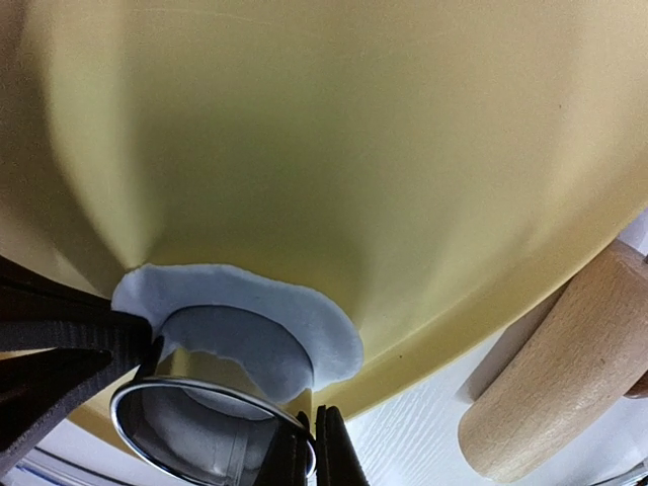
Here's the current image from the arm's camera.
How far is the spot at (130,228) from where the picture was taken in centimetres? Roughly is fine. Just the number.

9

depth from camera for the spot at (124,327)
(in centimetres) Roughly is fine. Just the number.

9

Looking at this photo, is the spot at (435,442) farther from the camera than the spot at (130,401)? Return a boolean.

True

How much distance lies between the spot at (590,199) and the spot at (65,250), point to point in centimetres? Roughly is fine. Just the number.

17

